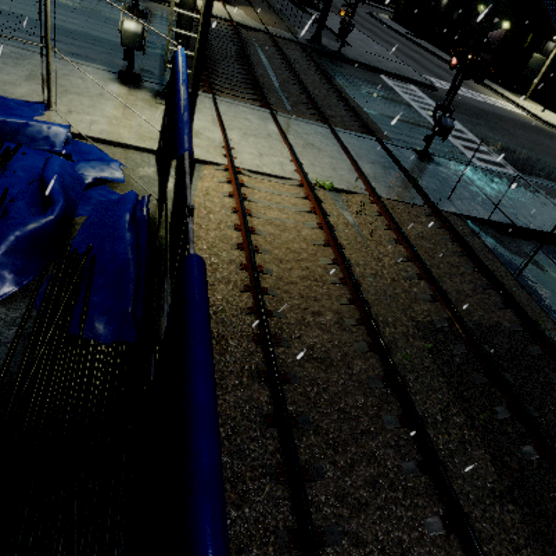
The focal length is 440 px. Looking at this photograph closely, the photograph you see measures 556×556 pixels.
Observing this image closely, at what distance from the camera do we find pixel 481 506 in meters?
5.79

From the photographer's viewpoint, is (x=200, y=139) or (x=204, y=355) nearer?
(x=204, y=355)

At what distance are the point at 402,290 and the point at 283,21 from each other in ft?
101

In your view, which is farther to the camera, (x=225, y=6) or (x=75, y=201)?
(x=225, y=6)

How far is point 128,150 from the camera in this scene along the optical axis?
36.8ft

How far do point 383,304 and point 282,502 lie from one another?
16.0ft

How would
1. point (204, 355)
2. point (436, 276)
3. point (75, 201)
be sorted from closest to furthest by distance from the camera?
point (204, 355)
point (75, 201)
point (436, 276)

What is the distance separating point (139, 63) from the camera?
17.2 metres

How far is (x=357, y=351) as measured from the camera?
7531 millimetres

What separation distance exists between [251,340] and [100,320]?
223 cm

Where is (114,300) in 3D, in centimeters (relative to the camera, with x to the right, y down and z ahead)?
(-249, 35, 686)

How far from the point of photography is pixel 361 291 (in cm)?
861

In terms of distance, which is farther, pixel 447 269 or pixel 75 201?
pixel 447 269

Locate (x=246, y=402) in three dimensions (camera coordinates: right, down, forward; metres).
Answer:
(-0.44, 1.73, 6.06)

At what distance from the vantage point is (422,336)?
8.61 m

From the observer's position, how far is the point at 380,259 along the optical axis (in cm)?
1052

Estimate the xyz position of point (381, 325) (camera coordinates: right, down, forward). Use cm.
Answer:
(197, 90, 828)

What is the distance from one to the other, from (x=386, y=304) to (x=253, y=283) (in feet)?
9.35

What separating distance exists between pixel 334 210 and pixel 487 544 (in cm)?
844

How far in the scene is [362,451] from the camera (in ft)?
19.5

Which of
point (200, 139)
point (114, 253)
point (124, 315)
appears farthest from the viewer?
point (200, 139)

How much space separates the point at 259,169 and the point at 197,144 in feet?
5.95

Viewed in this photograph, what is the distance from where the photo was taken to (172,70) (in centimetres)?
722
